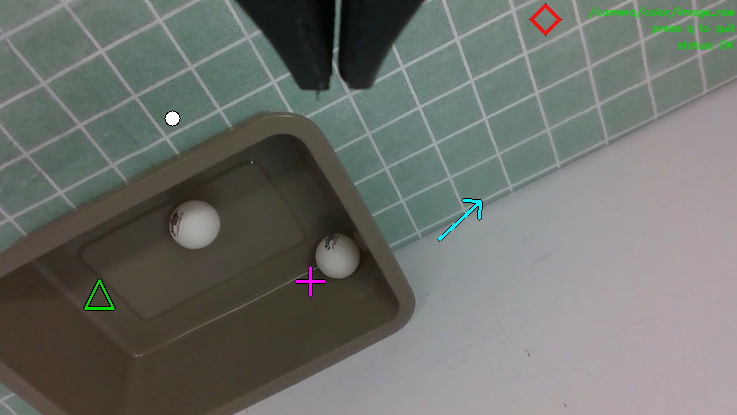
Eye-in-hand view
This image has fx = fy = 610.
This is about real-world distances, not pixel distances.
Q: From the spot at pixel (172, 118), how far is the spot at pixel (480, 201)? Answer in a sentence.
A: I get 28.6 cm.
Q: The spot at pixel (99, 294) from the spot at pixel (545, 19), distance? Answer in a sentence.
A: I get 44.6 cm.
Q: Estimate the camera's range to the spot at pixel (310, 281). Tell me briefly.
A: Maybe 57.7 cm.
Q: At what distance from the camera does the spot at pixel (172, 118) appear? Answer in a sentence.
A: It's 47.3 cm away.
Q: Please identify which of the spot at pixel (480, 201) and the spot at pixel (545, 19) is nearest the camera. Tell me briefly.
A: The spot at pixel (545, 19).
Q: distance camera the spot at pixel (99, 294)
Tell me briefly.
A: About 54.5 cm.
